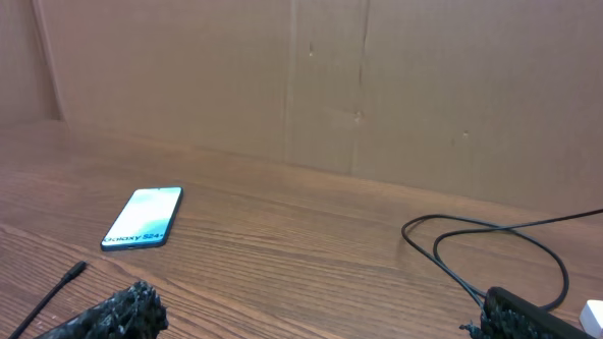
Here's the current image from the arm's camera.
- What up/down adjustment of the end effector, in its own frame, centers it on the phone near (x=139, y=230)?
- 0.168 meters down
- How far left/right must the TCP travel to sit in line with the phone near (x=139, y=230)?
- 0.245 meters to the left
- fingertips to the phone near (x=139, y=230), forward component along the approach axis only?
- approximately 0.295 meters
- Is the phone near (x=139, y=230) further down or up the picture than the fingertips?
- up
